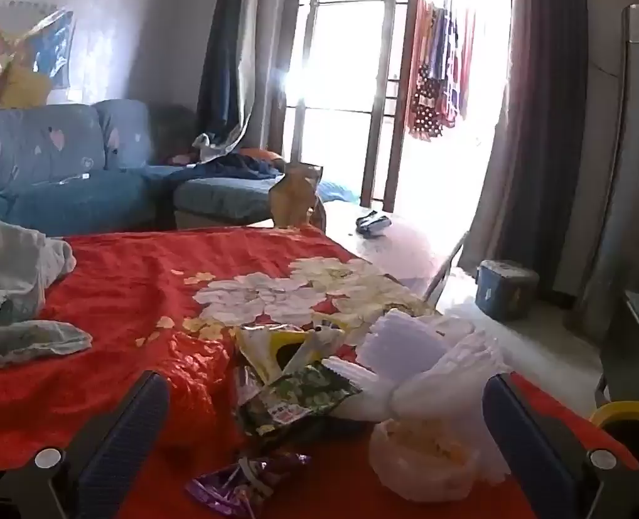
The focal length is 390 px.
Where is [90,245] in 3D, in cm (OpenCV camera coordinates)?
(-41.3, -2.7, 61.0)

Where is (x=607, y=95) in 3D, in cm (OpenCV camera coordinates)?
(153.9, -90.2, 150.6)

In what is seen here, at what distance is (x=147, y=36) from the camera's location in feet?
8.848

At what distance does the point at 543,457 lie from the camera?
0.067 meters

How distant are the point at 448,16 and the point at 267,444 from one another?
10.108 ft

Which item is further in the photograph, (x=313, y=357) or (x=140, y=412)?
(x=313, y=357)

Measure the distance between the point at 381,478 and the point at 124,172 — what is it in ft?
8.130

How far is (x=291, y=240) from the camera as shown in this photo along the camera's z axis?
0.727 meters

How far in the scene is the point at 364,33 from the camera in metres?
2.415

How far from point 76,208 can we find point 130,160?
103.5cm

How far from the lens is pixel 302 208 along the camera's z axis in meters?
1.166

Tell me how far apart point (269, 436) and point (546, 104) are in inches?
82.73

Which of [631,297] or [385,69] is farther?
[385,69]

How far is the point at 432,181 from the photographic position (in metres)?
2.800

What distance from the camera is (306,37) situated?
2602mm

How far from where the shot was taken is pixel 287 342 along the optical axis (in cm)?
34.0

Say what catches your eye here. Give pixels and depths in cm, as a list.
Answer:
- purple wrapper [246, 482]: 20.7 cm
- yellow-white bag [282, 344]: 33.7 cm
- green snack bag [296, 398]: 25.4 cm
- small white plastic bag [421, 458]: 20.8 cm
- blue sofa [16, 166]: 179.6 cm
- red flowered cloth [155, 309]: 40.7 cm

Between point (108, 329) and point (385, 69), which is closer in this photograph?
point (108, 329)
